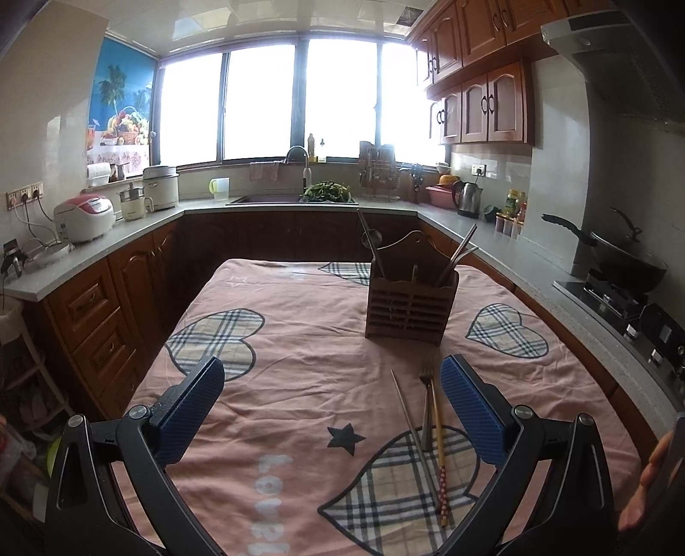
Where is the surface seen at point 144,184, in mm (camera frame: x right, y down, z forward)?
(-1189, -619, 1315)

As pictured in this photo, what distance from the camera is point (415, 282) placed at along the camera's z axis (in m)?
0.40

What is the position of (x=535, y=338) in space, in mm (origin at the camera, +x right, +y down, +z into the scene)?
(436, 122, 424)

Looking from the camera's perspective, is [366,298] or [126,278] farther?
[126,278]

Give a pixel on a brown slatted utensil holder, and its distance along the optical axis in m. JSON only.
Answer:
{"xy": [411, 304], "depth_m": 0.420}

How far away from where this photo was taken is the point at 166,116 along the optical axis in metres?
1.74

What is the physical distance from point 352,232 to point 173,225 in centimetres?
106.0

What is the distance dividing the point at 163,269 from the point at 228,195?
0.90 metres

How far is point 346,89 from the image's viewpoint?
177.9 centimetres

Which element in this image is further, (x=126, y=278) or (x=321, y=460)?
(x=126, y=278)

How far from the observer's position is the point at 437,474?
0.22m

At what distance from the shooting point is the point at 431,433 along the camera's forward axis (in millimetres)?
272

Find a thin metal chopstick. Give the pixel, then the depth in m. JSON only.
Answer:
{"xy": [413, 432], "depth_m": 0.272}

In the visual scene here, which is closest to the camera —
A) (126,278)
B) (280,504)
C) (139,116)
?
(280,504)

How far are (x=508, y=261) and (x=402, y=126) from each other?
171.6 centimetres

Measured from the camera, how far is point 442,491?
0.20 metres

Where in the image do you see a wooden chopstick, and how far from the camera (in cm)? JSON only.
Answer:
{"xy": [440, 445], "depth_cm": 25.0}

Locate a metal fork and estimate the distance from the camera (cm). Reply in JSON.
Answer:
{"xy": [427, 398], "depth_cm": 32.5}

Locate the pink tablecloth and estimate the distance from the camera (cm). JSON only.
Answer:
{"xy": [300, 334], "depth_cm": 45.6}

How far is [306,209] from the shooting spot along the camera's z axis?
56.70 inches

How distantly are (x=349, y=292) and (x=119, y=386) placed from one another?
3.473 feet

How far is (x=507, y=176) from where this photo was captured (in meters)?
1.25
